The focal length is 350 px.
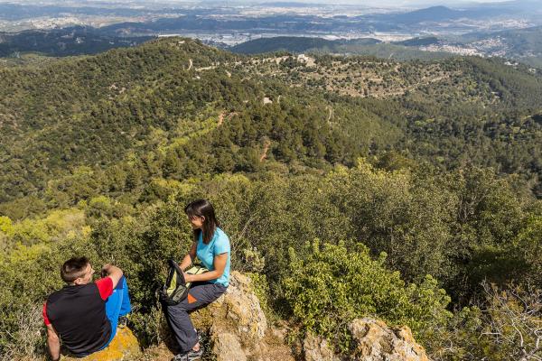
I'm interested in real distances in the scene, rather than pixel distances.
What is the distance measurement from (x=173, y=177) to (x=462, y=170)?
54.7 m

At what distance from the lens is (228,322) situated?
8.02 meters

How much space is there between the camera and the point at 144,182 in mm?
73125

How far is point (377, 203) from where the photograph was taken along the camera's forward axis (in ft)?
80.7

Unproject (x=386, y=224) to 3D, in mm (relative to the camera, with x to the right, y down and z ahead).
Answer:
(7490, 2849, 22703)

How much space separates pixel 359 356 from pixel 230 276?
3767 mm

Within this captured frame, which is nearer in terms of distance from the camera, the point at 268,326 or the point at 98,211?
the point at 268,326

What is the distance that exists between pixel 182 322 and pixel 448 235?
19.6 metres

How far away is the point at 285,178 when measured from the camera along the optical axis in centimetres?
6247

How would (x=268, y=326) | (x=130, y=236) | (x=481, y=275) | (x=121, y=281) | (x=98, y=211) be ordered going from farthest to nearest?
(x=98, y=211) → (x=130, y=236) → (x=481, y=275) → (x=268, y=326) → (x=121, y=281)

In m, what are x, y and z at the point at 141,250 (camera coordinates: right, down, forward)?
(-7.45, 4.02, 20.06)

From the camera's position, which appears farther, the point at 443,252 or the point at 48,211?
the point at 48,211

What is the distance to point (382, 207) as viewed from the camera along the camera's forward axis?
23.7 metres

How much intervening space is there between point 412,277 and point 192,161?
61.9m

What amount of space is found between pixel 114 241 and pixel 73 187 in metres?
56.0

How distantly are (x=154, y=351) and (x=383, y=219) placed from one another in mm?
18474

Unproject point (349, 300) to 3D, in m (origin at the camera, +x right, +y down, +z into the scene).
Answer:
(2.15, 3.29, 9.60)

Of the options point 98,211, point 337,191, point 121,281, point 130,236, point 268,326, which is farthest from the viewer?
point 98,211

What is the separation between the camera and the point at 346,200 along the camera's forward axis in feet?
92.7

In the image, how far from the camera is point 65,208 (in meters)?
61.6

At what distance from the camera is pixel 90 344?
21.9 ft

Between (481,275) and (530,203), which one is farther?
(530,203)

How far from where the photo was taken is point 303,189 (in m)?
33.6
